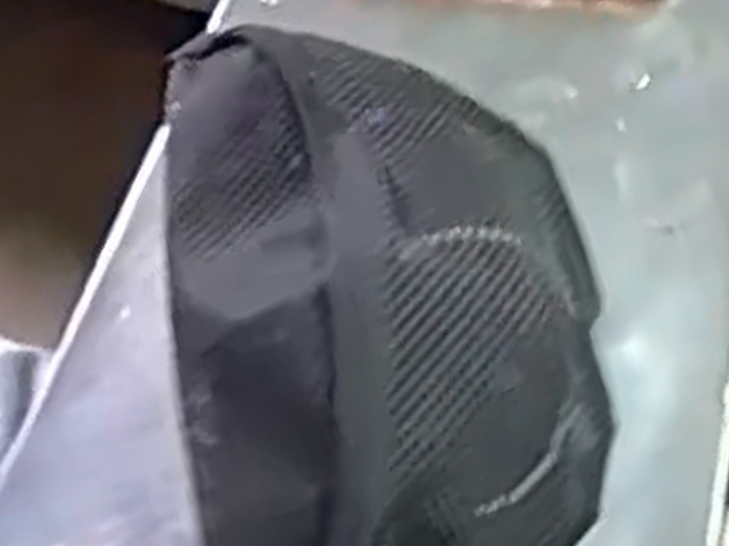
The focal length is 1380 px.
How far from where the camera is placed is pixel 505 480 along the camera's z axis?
0.45 metres

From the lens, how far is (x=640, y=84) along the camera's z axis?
1.971 feet

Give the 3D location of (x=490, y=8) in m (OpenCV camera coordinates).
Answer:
(0.057, -0.119, 0.630)

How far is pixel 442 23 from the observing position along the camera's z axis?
0.62 meters

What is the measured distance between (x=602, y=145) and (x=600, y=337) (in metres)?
0.10

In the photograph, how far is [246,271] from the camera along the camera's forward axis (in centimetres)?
46.9

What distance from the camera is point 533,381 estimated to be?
46.6cm

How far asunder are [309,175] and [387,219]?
0.04 metres

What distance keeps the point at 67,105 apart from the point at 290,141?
134.3 cm

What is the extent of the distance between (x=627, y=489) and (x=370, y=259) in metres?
0.13

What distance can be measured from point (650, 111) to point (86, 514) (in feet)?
0.95

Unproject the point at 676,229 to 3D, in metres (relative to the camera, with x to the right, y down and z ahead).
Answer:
(0.127, -0.018, 0.559)

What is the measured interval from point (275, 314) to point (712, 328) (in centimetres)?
18.7

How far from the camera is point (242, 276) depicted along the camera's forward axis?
46.8 cm

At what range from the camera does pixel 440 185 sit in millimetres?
531

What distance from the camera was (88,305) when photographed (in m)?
0.53

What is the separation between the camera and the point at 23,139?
1.78m

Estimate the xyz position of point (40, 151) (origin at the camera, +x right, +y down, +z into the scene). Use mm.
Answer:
(-408, -153, 1782)
